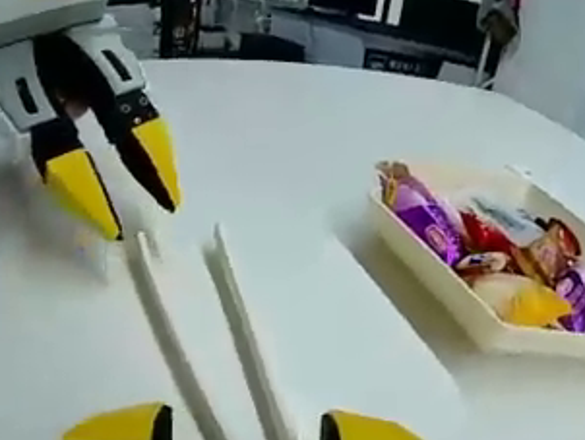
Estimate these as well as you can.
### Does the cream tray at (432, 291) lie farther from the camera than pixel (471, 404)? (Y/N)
Y

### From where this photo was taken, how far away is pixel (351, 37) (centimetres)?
Around 218.0 centimetres.

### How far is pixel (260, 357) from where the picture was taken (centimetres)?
It's about 16.0 centimetres away.

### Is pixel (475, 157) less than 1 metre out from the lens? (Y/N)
Y

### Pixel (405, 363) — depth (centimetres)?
I'd say 17.9 centimetres.

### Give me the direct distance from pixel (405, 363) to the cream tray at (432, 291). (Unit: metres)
~0.049 metres

